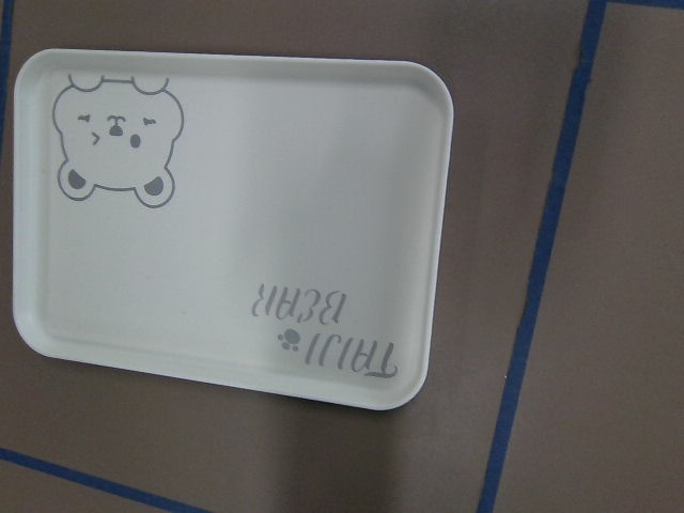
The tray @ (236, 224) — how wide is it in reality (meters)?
0.310 m
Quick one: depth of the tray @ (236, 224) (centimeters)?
34.3 cm
